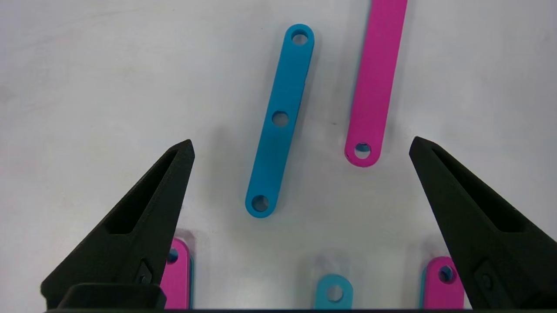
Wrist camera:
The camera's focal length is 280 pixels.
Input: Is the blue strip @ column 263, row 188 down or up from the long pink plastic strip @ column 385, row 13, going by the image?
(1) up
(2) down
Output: 2
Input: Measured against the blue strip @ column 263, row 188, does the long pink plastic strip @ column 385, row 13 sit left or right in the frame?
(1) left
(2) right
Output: 2
